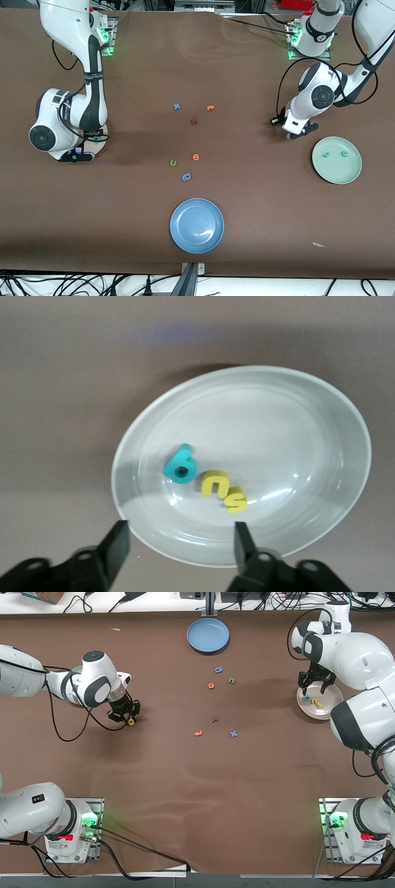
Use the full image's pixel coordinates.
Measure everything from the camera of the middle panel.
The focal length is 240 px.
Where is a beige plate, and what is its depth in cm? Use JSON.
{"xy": [277, 438], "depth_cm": 19.0}
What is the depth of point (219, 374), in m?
0.142
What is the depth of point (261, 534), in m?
0.243
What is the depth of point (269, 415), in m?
0.178
